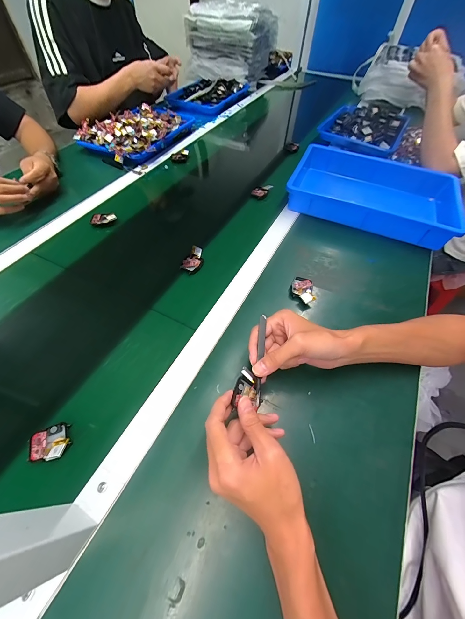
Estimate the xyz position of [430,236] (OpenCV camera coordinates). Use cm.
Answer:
(41.1, -15.3, 51.3)

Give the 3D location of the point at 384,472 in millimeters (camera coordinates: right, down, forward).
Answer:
(191, 205, 309)

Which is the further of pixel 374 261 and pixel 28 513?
pixel 374 261

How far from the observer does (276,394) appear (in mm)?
353

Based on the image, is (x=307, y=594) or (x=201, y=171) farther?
(x=201, y=171)

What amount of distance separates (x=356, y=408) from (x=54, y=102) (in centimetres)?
119.7

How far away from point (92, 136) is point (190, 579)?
97.7 centimetres

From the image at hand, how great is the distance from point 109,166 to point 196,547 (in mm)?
854

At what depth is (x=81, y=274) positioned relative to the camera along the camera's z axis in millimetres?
503

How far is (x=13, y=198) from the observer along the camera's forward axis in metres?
0.51

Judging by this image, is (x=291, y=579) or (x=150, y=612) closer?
(x=291, y=579)

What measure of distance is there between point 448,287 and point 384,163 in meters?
0.59

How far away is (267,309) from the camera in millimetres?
446

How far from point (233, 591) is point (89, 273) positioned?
0.55m

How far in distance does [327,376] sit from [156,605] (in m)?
0.31

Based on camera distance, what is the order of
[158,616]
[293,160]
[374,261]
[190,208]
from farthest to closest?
[190,208]
[293,160]
[374,261]
[158,616]

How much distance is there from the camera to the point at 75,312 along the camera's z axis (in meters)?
0.47

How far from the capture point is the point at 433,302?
96.3 cm

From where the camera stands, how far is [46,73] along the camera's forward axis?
2.513ft

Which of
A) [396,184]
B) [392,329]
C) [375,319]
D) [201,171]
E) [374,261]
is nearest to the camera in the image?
[392,329]

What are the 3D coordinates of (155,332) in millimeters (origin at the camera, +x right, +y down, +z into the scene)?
(-128, 38, 410)

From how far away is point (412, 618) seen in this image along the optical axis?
0.30m

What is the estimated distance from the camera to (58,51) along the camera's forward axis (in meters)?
0.74
